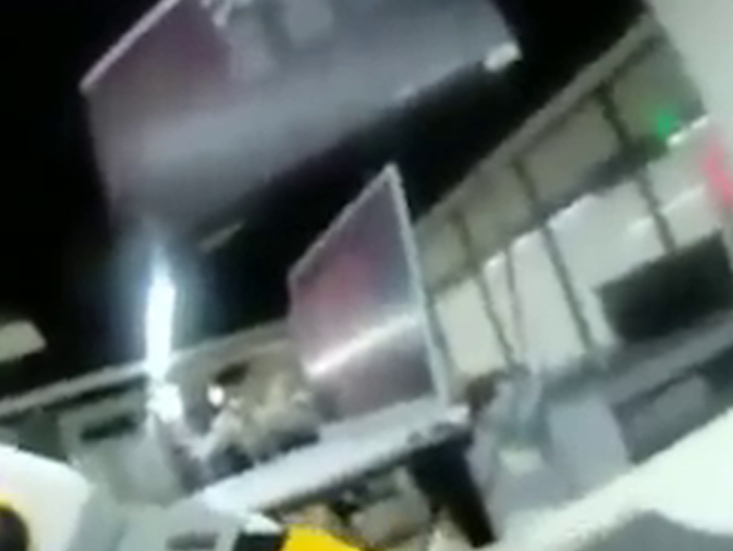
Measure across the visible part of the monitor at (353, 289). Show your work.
Actual size ~ 22.1 cm
Edges: (338, 218), (380, 408)
Size in the image = sqrt((380 - 338)**2 + (408 - 218)**2) = 195 px
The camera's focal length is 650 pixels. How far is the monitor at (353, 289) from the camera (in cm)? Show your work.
Depth = focal length * actual size / size in the image = 650 * 22.1 / 195 = 73.7 cm
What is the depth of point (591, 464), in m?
2.21
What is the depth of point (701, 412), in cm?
232.7
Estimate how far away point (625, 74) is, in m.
3.73
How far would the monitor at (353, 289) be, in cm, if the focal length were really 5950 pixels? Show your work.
Depth = focal length * actual size / size in the image = 5950 * 22.1 / 195 = 674.3 cm
